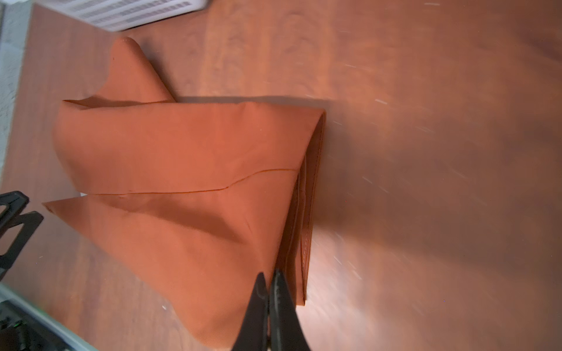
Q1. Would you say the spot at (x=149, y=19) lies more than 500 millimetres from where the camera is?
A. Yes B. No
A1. B

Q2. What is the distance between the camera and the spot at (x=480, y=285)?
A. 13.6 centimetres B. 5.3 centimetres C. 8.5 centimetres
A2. A

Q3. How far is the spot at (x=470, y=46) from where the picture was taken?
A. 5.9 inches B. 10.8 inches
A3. A

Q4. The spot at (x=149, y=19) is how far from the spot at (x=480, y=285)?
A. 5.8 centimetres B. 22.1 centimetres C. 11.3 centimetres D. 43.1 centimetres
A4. D

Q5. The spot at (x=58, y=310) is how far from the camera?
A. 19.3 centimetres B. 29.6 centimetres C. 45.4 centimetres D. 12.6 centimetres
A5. B

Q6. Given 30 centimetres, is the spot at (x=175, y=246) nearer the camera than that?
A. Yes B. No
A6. A

